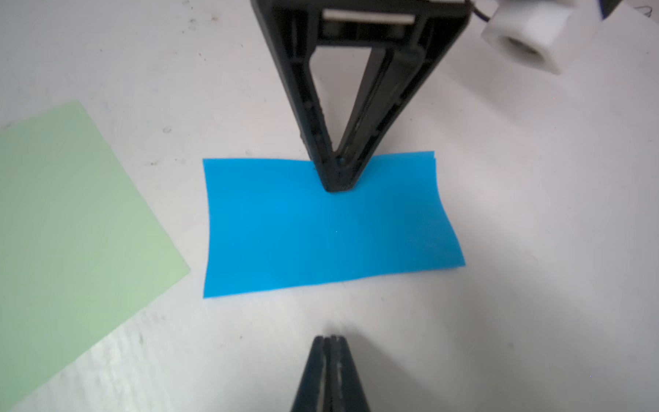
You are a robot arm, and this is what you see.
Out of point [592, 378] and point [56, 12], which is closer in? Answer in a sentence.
Comparing point [592, 378] and point [56, 12], the smaller distance from the camera belongs to point [592, 378].
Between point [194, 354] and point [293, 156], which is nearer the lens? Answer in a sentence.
Weighing point [293, 156] against point [194, 354] for camera distance, the nearer is point [194, 354].
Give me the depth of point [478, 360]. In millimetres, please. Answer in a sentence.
In camera coordinates, point [478, 360] has a depth of 105 mm.
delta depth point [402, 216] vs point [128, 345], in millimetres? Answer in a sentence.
With point [128, 345] set to zero depth, point [402, 216] sits at 38 mm.
